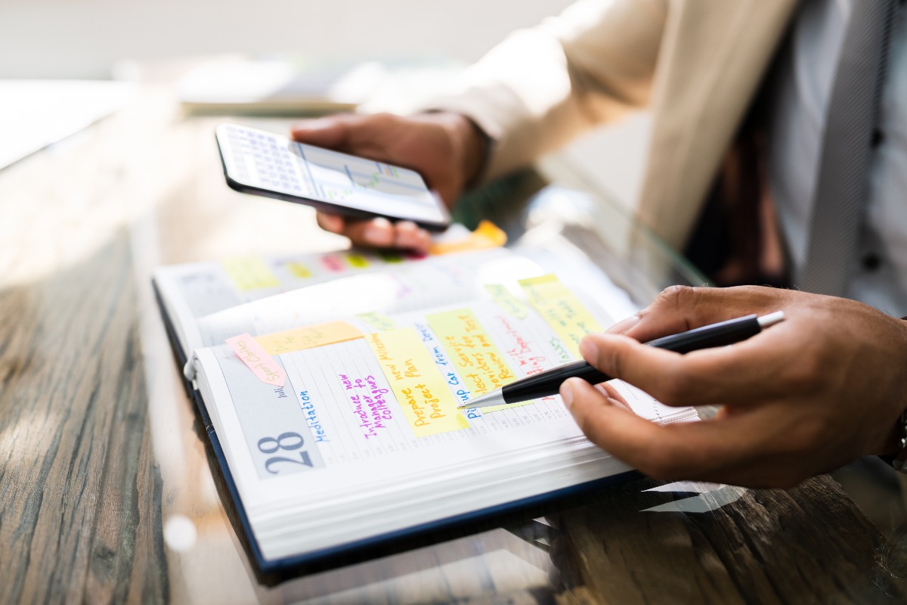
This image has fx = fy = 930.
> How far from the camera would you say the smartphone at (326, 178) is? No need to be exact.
518 millimetres
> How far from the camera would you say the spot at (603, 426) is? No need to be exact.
344 millimetres
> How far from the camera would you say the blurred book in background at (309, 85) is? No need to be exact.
784 millimetres
